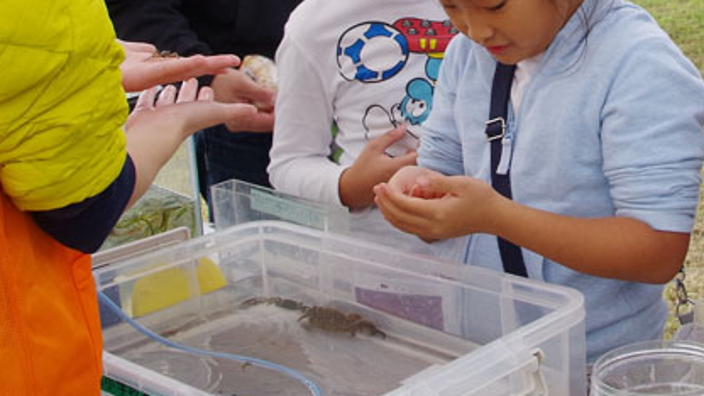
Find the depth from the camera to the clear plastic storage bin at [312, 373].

Somewhere near 5.1 ft.

